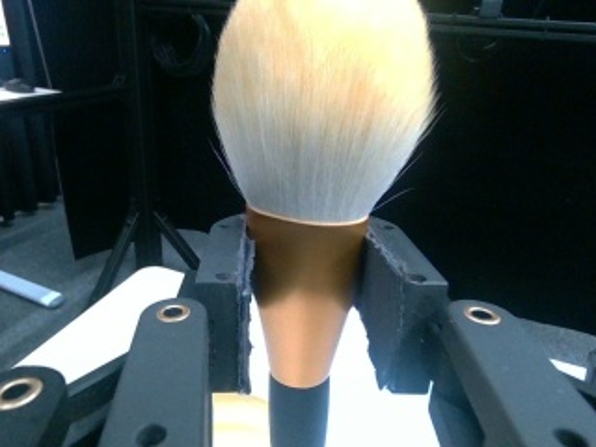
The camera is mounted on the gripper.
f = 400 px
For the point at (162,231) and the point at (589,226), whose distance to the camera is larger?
the point at (162,231)

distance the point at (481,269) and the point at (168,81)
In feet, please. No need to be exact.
4 feet

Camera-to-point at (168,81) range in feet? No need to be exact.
4 feet

